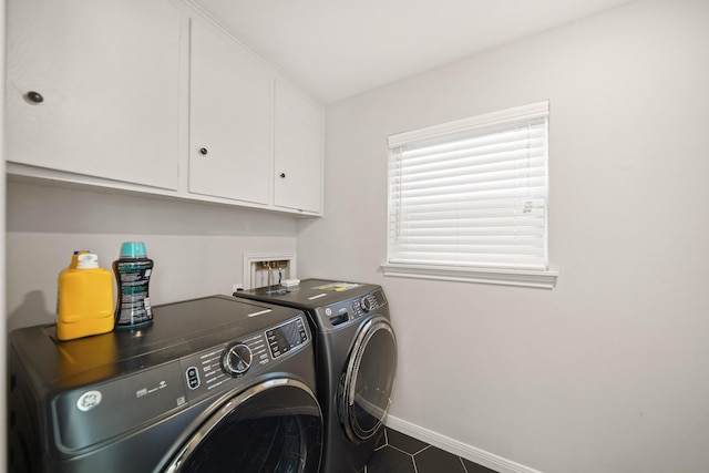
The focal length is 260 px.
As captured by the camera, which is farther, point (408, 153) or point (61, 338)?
point (408, 153)

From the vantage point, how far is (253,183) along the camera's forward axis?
144cm

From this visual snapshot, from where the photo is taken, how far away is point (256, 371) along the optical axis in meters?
0.78

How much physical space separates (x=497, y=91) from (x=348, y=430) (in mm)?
1868

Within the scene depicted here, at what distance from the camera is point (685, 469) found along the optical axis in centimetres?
106

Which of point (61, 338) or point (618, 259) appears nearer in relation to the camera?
point (61, 338)

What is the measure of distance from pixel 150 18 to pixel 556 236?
2.02 metres

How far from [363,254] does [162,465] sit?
1422 millimetres

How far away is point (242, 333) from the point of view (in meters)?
0.82

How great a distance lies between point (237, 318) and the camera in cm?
99

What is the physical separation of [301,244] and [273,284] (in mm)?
396

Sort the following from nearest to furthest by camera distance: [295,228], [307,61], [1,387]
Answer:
[1,387] < [307,61] < [295,228]

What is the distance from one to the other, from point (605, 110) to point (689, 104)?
10.0 inches

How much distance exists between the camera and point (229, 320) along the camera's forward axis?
966mm

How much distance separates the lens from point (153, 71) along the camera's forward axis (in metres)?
1.01

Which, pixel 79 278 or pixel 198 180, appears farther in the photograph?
pixel 198 180

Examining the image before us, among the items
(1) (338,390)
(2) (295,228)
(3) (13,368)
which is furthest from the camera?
(2) (295,228)

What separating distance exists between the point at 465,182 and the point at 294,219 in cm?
134

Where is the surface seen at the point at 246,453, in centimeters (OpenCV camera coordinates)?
(-32, 64, 75)

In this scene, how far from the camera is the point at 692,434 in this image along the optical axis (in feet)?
3.44

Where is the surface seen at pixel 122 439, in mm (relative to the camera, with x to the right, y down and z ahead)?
(-470, 411, 520)

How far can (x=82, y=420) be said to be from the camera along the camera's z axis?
19.5 inches

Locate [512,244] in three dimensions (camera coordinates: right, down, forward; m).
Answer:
(0.86, 0.04, 1.39)
